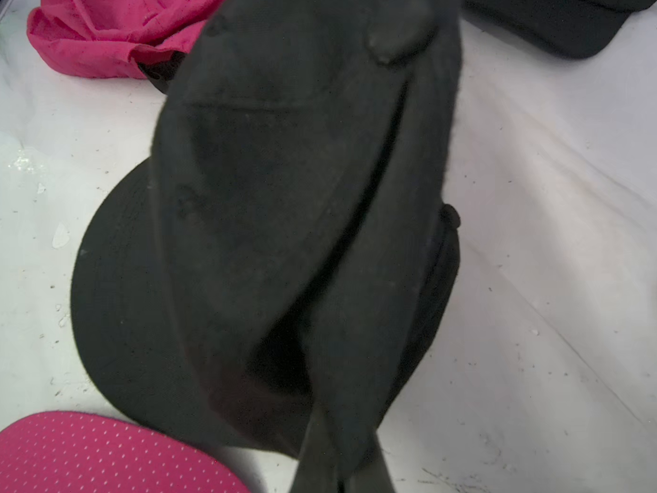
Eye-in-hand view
### Relative to the camera, is the spot at pixel [2, 123] nearer than the spot at pixel [443, 364]?
a: Yes b: No
b

### depth from camera for the spot at pixel [12, 12]
a: 67.5 cm b: 32.7 cm c: 139.6 cm d: 15.8 cm
b

### How far is it from the spot at pixel [250, 7] over to the spot at pixel [443, 364]?
a: 18.8 cm b: 9.9 cm c: 2.8 cm d: 5.2 cm
a

### Tell me the distance from the viewpoint to the spot at pixel [613, 117].
a: 7.0 cm b: 26.0 cm c: 13.5 cm
b

### Pick the nearer of the spot at pixel [579, 68] and the spot at pixel [250, 7].
a: the spot at pixel [250, 7] b: the spot at pixel [579, 68]
a

